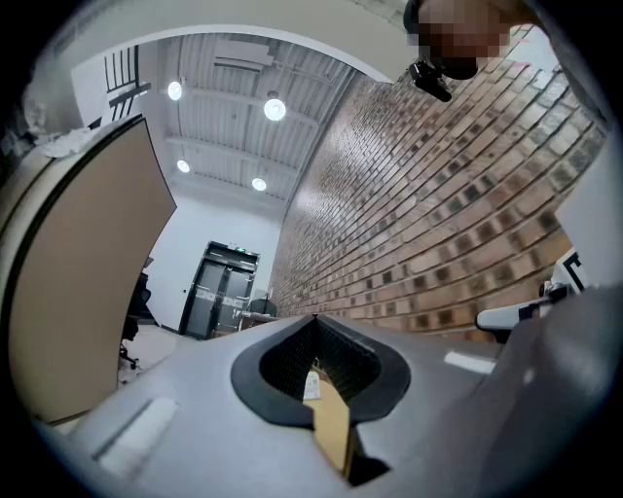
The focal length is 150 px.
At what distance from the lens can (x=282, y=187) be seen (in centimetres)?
557.7

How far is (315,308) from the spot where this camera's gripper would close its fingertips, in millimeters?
996

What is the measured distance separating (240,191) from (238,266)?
3.193 metres

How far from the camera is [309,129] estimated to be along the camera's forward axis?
12.054 feet

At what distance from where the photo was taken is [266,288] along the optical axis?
4.511 m

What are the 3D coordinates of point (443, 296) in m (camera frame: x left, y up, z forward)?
(-0.360, -0.136, 0.312)

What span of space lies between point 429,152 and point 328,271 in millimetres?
878

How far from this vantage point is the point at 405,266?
1.526 feet

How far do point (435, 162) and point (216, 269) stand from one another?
5.219m

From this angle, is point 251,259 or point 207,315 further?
point 251,259

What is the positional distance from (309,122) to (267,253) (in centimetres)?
431.3

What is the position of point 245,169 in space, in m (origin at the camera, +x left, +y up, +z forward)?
(2.467, 2.873, 4.840)

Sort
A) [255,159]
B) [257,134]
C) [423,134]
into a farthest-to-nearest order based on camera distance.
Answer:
[255,159]
[257,134]
[423,134]

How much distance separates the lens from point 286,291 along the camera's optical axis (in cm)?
199.1

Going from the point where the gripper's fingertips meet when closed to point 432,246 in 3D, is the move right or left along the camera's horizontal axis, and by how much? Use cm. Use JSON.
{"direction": "right", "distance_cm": 36.9}

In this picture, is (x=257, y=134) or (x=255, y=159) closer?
(x=257, y=134)

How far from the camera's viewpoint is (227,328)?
263.0 cm

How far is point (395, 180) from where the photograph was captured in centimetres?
60.3

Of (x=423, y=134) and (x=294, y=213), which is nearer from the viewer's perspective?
(x=423, y=134)

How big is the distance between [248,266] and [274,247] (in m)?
1.150

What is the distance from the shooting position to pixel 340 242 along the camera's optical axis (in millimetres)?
973

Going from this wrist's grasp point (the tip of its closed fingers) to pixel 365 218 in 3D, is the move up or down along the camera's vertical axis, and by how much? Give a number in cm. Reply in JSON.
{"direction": "up", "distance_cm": 20.9}

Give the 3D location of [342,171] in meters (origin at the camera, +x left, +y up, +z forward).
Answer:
(-0.287, 0.717, 1.297)

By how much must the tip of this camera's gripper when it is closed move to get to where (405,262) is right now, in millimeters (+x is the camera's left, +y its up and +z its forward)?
(-325, -2, 362)

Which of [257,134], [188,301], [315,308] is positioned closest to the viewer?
[315,308]

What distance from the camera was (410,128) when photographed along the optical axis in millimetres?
539

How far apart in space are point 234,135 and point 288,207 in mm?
3155
